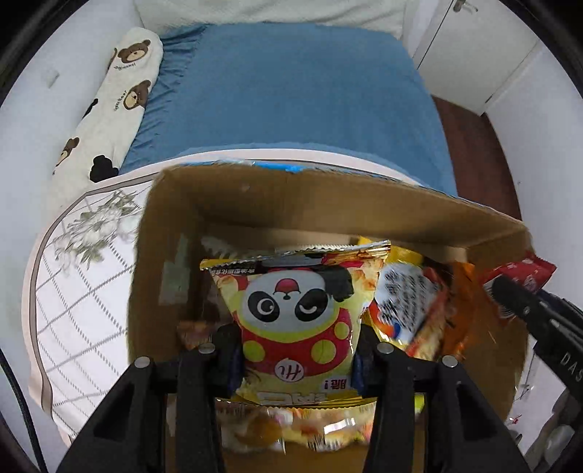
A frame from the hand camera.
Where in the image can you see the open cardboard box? (233, 207)
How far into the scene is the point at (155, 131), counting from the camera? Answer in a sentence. From where the picture was taken, the point at (155, 131) is about 61.4 centimeters away.
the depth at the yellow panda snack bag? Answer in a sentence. The z-distance from the camera to the yellow panda snack bag is 8.2 centimeters.
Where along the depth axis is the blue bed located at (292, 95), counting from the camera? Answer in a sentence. The scene depth at the blue bed located at (292, 95) is 63.1 centimeters.
